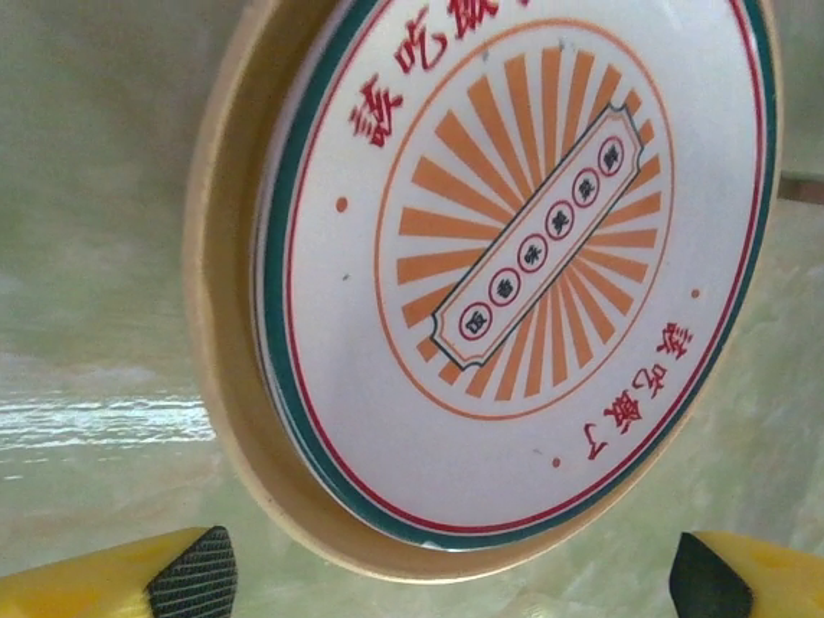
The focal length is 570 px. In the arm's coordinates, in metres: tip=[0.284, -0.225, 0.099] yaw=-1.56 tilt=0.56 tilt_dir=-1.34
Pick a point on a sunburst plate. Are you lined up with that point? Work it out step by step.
Sunburst plate: at (519, 260)
Where the gripper would land: (297, 348)
Error right in the picture ≈ 0.057 m
Error up in the picture ≈ 0.024 m
Picture right, in the arm's axes = (cos(yaw), sin(yaw)) = (cos(-1.56), sin(-1.56)) = (0.011, -1.000)
Picture up, in the arm's axes = (-sin(yaw), cos(yaw)) = (1.000, 0.011)
Move = error right · picture right + error up · picture up = 0.057 · (0.011, -1.000) + 0.024 · (1.000, 0.011) = (0.025, -0.057) m
Goal = tip + move = (0.284, -0.225) + (0.025, -0.057) = (0.309, -0.282) m
Length of the move = √(0.025² + (-0.057)²) = 0.062 m
Lined up (within 0.02 m)? 0.062 ≥ 0.02, so no
